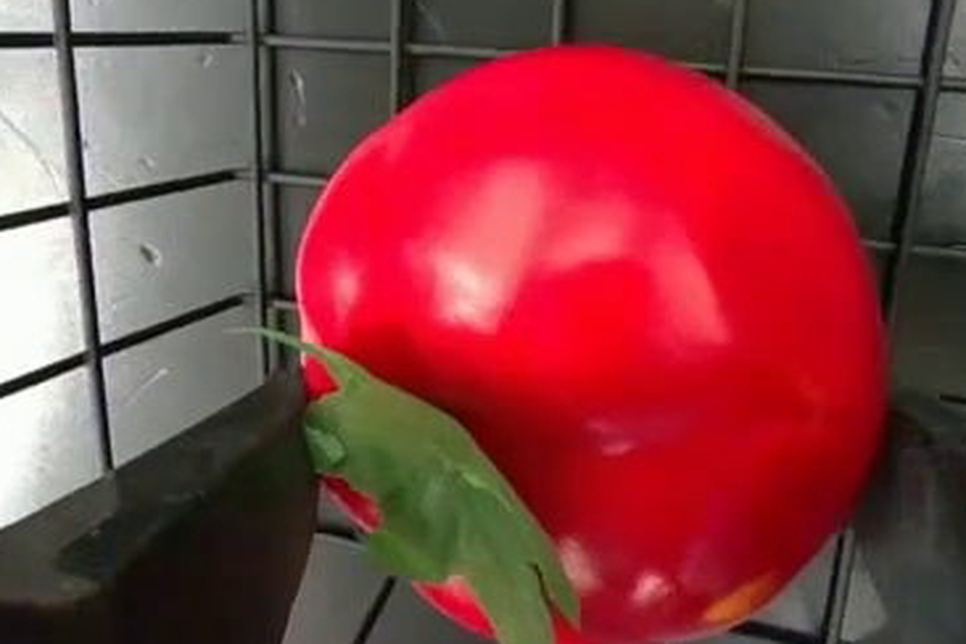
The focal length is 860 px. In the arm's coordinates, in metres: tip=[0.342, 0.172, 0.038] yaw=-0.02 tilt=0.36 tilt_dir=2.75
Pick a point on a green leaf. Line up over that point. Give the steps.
Green leaf: pixel (434, 481)
Going straight down, the gripper lands at: (582, 405)
Error right in the picture ≈ -0.005 m
Error up in the picture ≈ 0.006 m, ignoring height (the point only appears below the landing spot because of the viewpoint)
Picture right, in the arm's axes = (cos(yaw), sin(yaw)) = (cos(-0.02), sin(-0.02)) = (1.000, -0.020)
Picture up, in the arm's axes = (-sin(yaw), cos(yaw)) = (0.020, 1.000)
Move = error right × picture right + error up × picture up = -0.005 × (1.000, -0.020) + 0.006 × (0.020, 1.000) = (-0.005, 0.006) m
Target = tip + move = (0.342, 0.172) + (-0.005, 0.006) = (0.337, 0.178) m
Length of the move = √((-0.005)² + 0.006²) = 0.008 m
Lined up before the move (within 0.02 m)? 0.008 < 0.02, so yes
